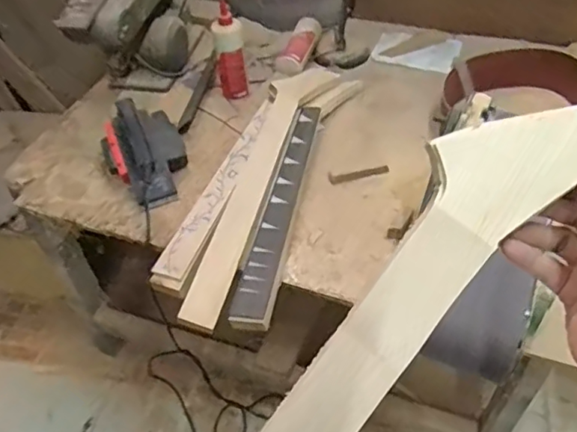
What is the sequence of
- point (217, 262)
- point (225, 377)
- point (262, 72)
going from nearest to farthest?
1. point (217, 262)
2. point (262, 72)
3. point (225, 377)

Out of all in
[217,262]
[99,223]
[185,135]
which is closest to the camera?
[217,262]

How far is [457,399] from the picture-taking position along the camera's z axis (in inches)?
65.69

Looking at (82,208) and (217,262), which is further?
(82,208)

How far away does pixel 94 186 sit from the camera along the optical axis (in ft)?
3.701

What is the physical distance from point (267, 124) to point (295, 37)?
36.5 centimetres

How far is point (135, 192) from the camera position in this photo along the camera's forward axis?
106.7cm

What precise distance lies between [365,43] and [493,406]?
90.6 centimetres

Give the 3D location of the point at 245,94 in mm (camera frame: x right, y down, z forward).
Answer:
(-101, -284, 1270)

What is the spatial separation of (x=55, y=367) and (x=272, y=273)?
1.023 m

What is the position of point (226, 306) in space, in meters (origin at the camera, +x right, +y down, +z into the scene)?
(-0.101, 0.147, 0.890)

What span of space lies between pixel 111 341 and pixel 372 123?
1006mm

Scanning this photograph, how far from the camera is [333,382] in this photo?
0.386 meters

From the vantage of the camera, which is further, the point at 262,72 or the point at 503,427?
the point at 262,72

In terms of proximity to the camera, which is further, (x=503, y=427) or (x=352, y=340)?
(x=503, y=427)

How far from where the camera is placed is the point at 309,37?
1.338m

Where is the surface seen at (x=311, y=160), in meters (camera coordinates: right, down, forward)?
(0.048, -0.114, 1.110)

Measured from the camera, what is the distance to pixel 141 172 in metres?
1.072

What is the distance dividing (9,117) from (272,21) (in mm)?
1007

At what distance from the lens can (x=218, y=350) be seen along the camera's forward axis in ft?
4.948

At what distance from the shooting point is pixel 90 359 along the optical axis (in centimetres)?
164.7

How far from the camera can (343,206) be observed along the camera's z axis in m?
1.045

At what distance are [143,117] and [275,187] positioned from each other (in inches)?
13.71
